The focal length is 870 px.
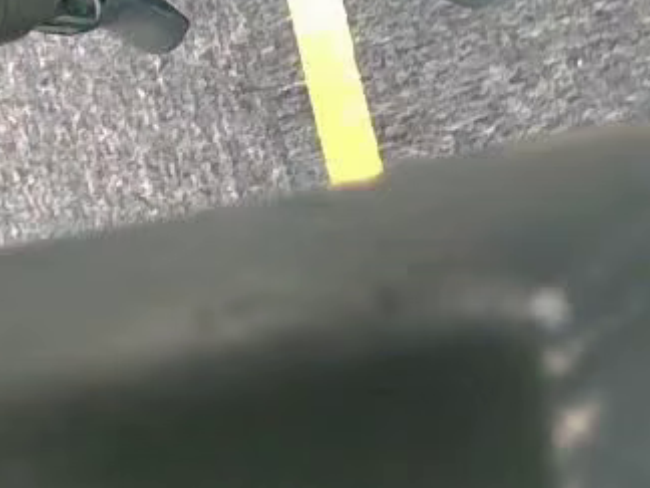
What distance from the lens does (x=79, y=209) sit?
0.555 m

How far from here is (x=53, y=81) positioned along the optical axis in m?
0.548

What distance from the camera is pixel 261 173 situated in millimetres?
525

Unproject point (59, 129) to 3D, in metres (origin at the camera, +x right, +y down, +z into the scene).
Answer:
(-0.172, -0.074, 0.551)

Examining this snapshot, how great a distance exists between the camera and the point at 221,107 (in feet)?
1.723

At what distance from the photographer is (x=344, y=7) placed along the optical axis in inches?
19.72

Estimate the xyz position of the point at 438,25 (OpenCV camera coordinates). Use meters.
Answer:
(0.064, -0.125, 0.490)

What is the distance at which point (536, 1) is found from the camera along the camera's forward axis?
0.476m

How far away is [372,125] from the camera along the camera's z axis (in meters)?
0.507

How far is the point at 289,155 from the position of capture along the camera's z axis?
520mm

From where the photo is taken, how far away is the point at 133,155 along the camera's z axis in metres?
0.542
